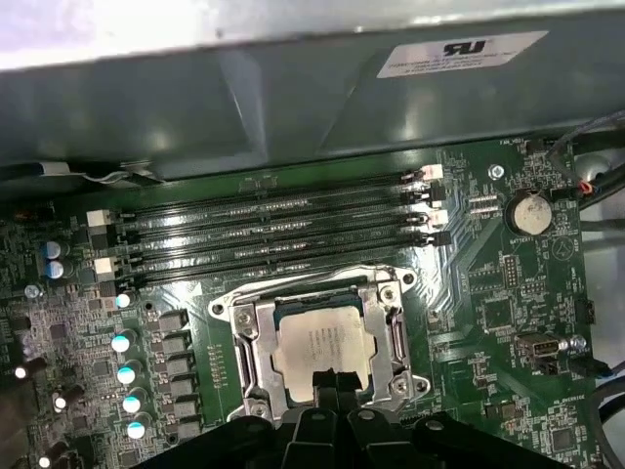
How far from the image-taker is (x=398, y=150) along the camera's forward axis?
18.7 cm

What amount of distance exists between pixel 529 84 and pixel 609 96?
54 millimetres

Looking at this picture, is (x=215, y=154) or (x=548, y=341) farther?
(x=548, y=341)

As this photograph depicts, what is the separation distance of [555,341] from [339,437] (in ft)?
0.460

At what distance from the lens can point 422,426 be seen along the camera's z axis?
10.7cm

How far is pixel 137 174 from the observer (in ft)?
0.561

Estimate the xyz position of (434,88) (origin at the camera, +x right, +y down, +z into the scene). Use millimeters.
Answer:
(31, -38, 98)

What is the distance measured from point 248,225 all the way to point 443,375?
0.414 feet

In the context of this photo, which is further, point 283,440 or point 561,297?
point 561,297

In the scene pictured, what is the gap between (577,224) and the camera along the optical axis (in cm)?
20.2

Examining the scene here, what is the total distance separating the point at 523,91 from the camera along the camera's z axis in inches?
4.47

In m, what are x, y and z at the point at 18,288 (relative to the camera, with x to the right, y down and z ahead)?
(-0.138, 0.023, 0.179)

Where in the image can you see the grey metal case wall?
(245,88)

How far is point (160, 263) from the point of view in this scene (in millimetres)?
182

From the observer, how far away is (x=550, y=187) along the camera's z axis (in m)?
0.199

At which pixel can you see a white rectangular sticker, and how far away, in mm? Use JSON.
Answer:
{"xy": [459, 54], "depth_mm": 77}

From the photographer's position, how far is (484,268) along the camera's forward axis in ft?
0.650

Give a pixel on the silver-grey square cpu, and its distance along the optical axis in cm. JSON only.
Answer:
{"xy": [324, 344], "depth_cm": 18.4}

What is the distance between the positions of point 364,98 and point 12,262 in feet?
0.589

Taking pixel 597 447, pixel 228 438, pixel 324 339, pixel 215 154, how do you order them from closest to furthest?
1. pixel 228 438
2. pixel 215 154
3. pixel 324 339
4. pixel 597 447
